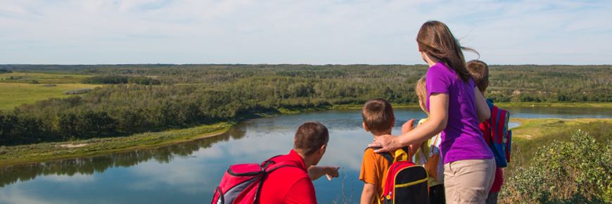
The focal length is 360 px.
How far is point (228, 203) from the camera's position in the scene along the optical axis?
1798mm

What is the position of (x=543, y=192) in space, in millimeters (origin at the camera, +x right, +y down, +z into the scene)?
(2711, 1032, 4113)

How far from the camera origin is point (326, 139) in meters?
2.10

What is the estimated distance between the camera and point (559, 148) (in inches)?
241

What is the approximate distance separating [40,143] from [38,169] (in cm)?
954

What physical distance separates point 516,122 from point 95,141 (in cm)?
4184

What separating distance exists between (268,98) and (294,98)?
524 centimetres

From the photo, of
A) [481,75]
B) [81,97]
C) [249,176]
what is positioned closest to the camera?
[249,176]

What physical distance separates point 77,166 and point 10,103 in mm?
34429

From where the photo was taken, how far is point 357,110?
54.9m

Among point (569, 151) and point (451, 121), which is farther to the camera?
point (569, 151)

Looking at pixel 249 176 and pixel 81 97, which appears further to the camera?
pixel 81 97

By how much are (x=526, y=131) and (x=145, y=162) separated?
98.7 ft

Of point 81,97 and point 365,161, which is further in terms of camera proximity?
point 81,97

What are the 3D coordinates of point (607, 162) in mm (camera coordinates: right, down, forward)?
(4674, 944, 5586)

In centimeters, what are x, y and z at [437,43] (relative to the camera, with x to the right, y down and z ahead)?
(68, -30, 186)

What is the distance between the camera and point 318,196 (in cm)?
1555

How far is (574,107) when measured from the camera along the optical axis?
54906 mm

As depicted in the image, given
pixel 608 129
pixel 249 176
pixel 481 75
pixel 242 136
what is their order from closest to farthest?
pixel 249 176 < pixel 481 75 < pixel 608 129 < pixel 242 136

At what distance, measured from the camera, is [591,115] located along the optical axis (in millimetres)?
43656

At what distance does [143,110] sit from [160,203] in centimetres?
2506

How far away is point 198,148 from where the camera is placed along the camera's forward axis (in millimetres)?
28438

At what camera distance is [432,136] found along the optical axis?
1.78 meters
